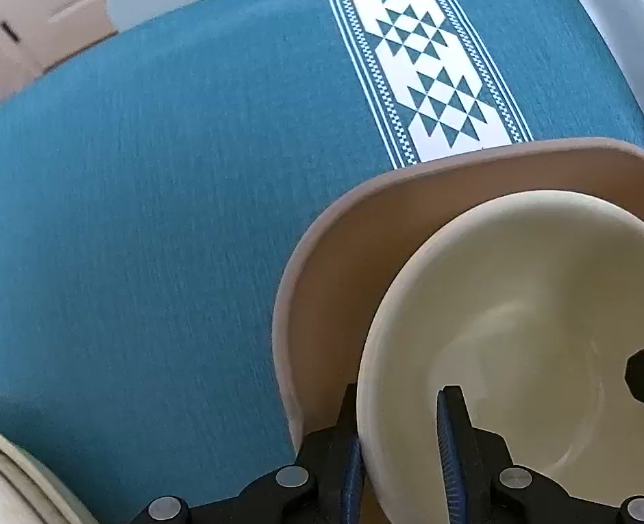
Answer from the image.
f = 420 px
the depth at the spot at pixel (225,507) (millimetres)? ~72 mm
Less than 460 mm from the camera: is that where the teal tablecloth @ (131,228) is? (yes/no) Yes
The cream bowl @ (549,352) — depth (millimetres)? ~134 mm
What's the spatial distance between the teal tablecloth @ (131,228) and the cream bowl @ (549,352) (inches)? ~7.5 in
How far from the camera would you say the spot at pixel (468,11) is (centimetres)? ~20.0 cm
